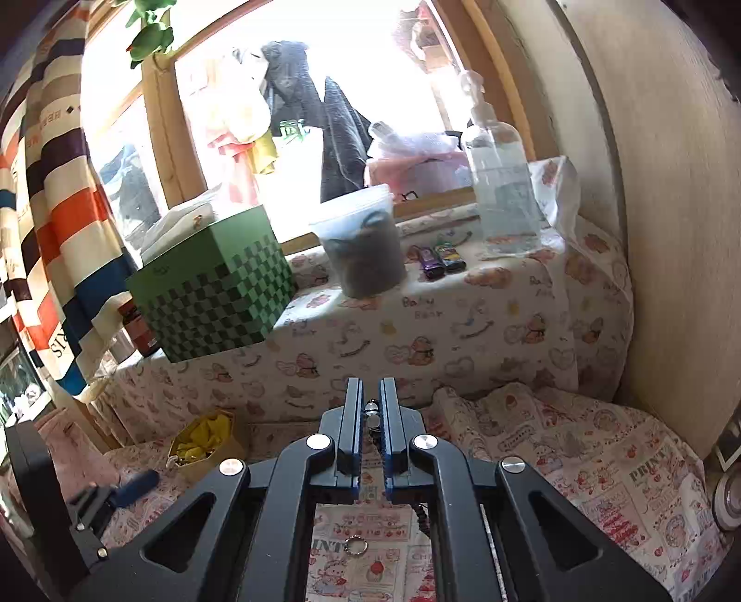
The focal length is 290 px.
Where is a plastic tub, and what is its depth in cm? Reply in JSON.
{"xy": [353, 226], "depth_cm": 26.6}
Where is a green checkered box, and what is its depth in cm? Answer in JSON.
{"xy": [214, 293], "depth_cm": 26.1}
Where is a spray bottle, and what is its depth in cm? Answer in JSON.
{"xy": [510, 214], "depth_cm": 27.7}
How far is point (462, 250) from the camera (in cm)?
32.5
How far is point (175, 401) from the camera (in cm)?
39.7
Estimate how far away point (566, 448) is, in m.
0.209
